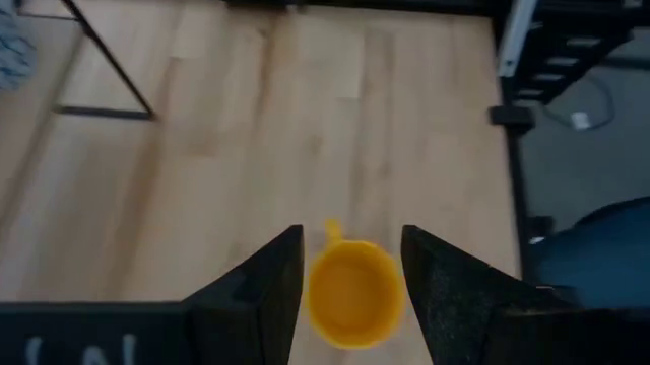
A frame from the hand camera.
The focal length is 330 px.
> Need depth of the mug near x=350, y=292 from the camera. Answer in metres. Round it. Tell me briefly.
It's about 0.33 m away.
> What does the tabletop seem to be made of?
Wood
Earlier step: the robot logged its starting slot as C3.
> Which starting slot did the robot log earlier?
C3
> Estimate, in the real 3D scene, the distance from the mug near x=350, y=292 to the spot at pixel x=51, y=159. Answer in metres. Round it. Tell me briefly.
The distance is about 0.41 m.
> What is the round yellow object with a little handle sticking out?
A mug or cup
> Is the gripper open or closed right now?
Open
